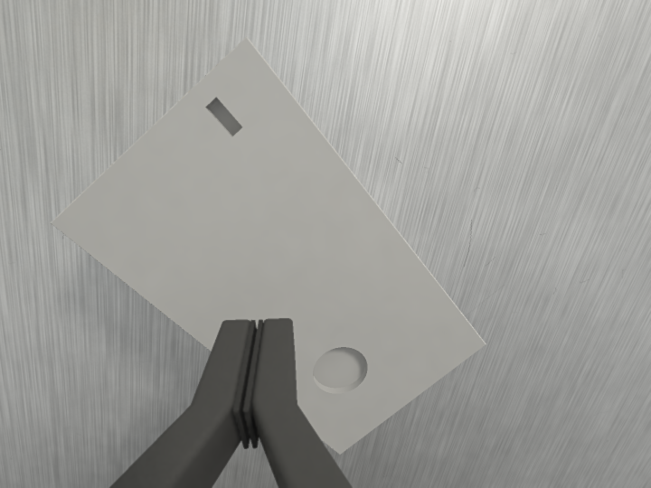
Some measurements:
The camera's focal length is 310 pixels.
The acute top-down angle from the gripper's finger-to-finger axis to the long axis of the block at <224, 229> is 51 deg.
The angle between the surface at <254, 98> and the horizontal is 0 deg.
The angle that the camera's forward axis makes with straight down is 19 deg.
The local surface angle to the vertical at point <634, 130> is 90 deg.
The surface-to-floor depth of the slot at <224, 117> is 0.2 inches.
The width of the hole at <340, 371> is 1.1 inches.
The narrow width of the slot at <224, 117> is 0.2 inches.
